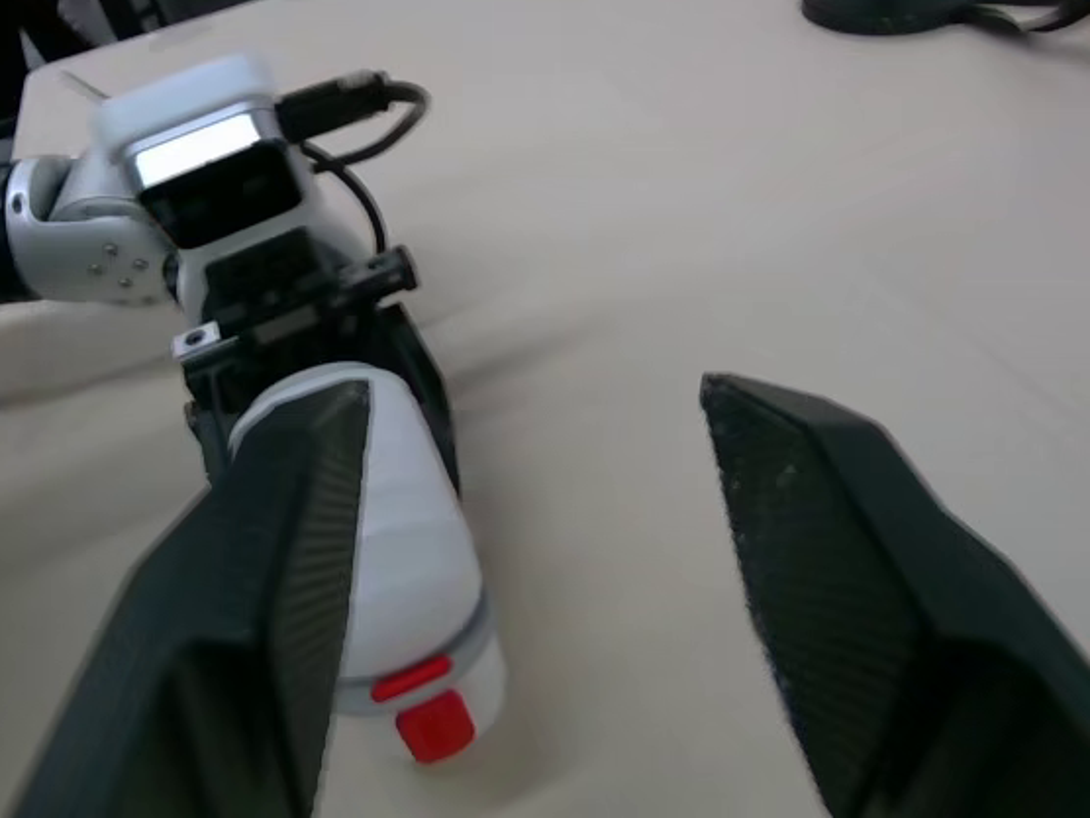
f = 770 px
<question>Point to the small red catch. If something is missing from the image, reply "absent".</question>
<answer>x=422, y=711</answer>
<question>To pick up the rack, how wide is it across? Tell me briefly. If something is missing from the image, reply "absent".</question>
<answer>absent</answer>
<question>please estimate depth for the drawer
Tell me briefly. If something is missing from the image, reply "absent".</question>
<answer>absent</answer>
